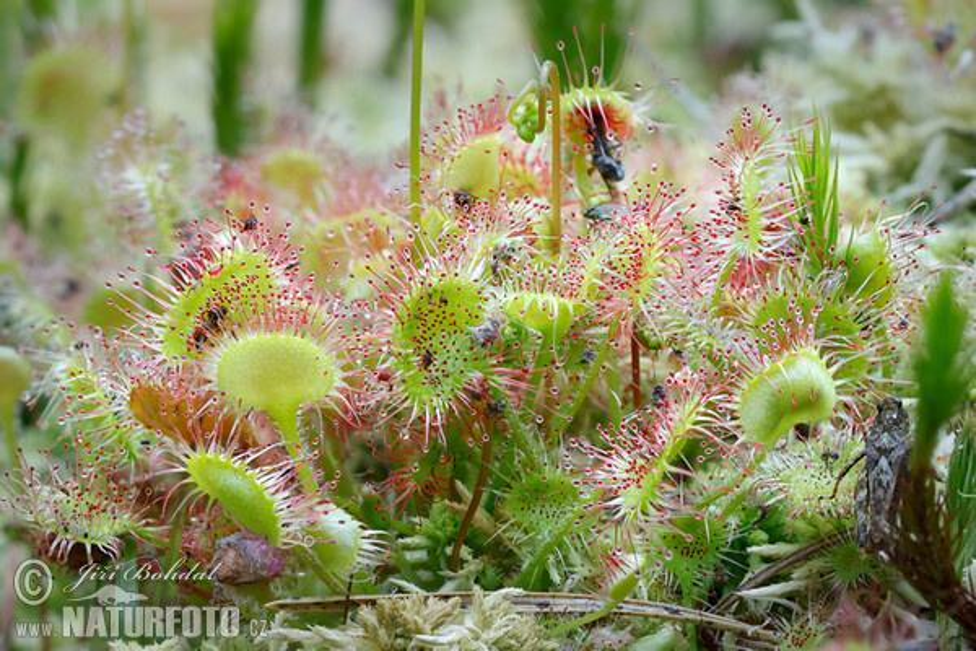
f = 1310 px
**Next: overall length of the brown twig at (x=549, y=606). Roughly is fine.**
4 centimetres

